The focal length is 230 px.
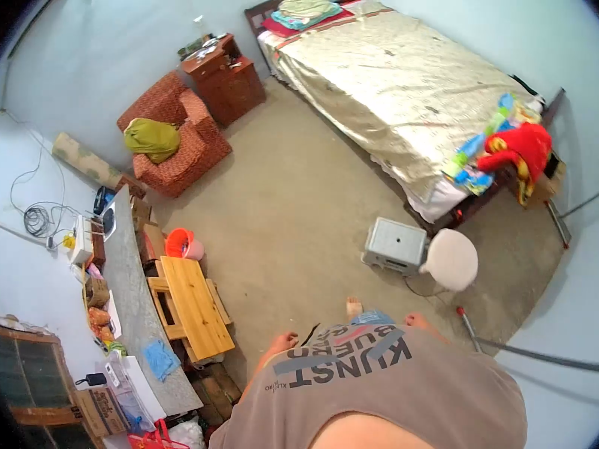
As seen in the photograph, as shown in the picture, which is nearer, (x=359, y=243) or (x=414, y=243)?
(x=414, y=243)

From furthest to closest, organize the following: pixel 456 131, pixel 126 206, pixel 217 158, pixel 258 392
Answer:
pixel 217 158
pixel 126 206
pixel 456 131
pixel 258 392

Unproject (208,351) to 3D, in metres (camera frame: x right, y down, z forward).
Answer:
(-0.525, 0.708, 1.090)

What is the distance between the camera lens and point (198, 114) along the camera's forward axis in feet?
5.09

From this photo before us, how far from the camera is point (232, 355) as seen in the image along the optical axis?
136.8 cm

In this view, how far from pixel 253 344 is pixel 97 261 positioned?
1.24 m

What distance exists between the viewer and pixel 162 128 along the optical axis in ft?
5.35

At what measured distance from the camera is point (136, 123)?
1.51 meters

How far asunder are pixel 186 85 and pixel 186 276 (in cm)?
163.9

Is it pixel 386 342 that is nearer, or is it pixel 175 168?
pixel 386 342

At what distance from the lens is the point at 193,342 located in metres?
1.06

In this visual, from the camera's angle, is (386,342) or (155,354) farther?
(155,354)

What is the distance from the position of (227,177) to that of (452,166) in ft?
5.70

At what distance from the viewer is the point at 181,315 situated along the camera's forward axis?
1134mm

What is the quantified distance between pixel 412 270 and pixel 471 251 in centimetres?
45.3

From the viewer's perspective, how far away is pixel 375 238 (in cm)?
122.2

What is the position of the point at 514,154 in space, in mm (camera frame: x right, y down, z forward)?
(730, -247, 503)

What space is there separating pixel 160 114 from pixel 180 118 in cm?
24.8

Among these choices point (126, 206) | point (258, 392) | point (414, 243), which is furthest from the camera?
point (126, 206)

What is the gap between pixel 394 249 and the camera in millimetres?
1166

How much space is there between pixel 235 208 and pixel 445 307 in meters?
1.74

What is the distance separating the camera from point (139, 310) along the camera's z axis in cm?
100.1

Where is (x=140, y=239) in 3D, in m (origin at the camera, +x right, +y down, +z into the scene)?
(-1.222, 0.114, 1.460)
